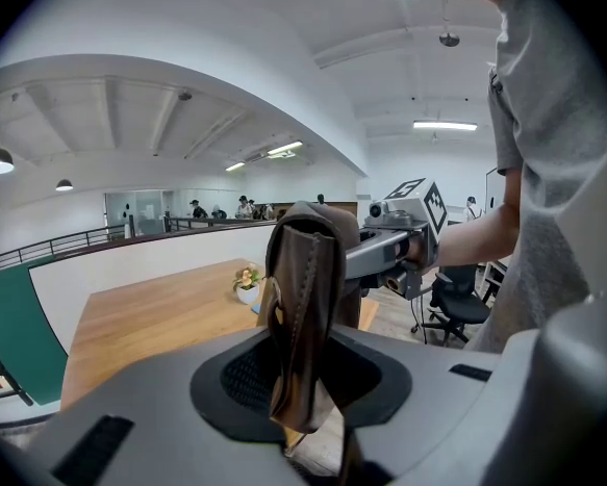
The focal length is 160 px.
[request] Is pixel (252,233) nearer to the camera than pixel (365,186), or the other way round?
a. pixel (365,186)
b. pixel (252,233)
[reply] b
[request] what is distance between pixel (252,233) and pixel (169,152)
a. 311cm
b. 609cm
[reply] b
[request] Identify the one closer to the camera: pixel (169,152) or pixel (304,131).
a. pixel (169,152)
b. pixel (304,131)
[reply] b
